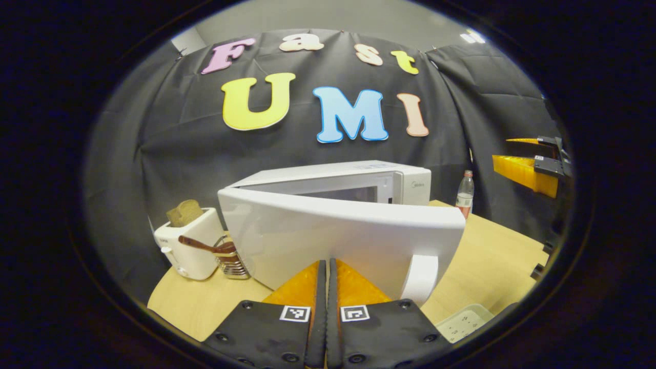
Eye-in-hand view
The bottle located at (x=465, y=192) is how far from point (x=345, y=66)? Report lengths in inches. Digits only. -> 35.8
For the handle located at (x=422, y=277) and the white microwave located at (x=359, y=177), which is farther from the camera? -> white microwave
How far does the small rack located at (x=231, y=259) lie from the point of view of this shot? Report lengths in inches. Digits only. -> 12.7
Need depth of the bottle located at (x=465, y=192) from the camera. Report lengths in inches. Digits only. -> 17.6
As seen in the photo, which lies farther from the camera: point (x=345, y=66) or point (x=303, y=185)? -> point (x=345, y=66)
